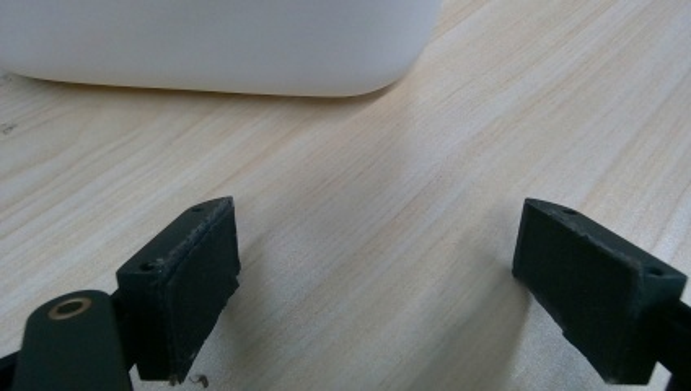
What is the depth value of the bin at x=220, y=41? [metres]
0.13m
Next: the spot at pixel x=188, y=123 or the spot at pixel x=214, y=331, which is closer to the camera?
The spot at pixel x=214, y=331
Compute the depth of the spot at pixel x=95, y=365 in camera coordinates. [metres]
0.05m
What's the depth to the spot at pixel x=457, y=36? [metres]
0.16m
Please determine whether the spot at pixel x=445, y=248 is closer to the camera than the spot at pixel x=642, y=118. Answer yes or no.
Yes
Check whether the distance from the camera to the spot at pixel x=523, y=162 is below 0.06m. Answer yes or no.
No
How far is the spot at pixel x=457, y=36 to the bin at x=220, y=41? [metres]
0.10m
